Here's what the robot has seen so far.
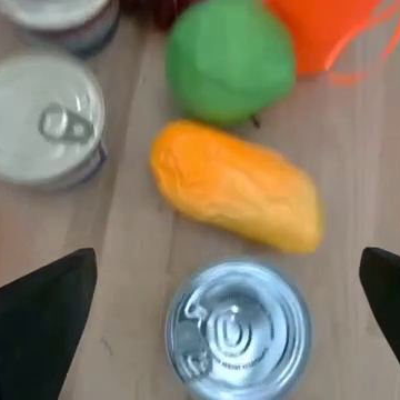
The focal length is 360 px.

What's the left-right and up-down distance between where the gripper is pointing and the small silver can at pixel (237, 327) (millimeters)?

right by 15, down by 84

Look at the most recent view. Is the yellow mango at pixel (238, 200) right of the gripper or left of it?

right

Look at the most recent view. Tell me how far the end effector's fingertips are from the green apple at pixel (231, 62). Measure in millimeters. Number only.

128

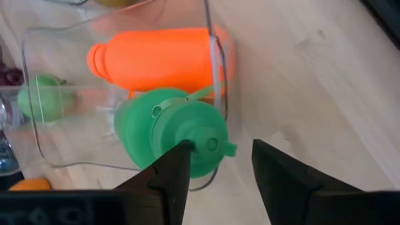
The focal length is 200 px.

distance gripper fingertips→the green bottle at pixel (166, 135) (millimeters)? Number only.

30

